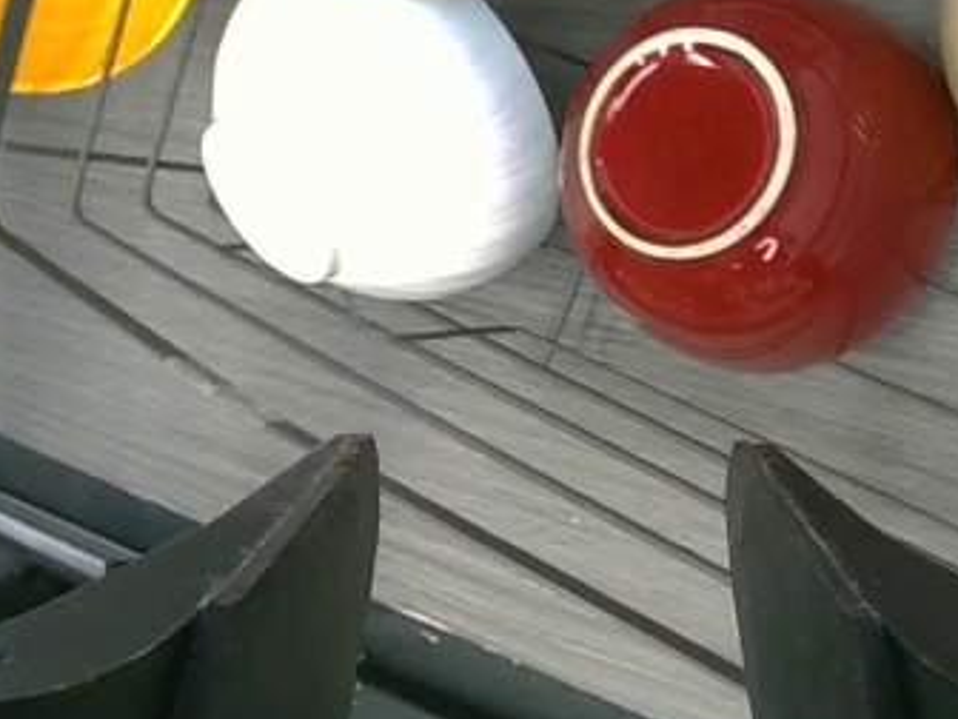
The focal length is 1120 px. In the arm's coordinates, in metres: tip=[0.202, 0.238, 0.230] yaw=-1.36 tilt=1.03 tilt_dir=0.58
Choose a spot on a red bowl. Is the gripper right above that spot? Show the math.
Red bowl: at (762, 169)
Going straight down, the gripper lands at: (925, 430)
Offset right in the image ≈ -0.019 m
Offset up in the image ≈ 0.065 m
Image right, in the arm's axes = (cos(yaw), sin(yaw)) = (cos(-1.36), sin(-1.36)) = (0.209, -0.978)
Image up, in the arm's axes = (-sin(yaw), cos(yaw)) = (0.978, 0.209)
Move = offset right × image right + offset up × image up = -0.019 × (0.209, -0.978) + 0.065 × (0.978, 0.209) = (0.060, 0.032) m
Target = tip + move = (0.202, 0.238) + (0.060, 0.032) = (0.262, 0.270) m
Distance to move = √(0.060² + 0.032²) = 0.068 m
Lined up (within 0.02 m)? 0.068 ≥ 0.02, so no
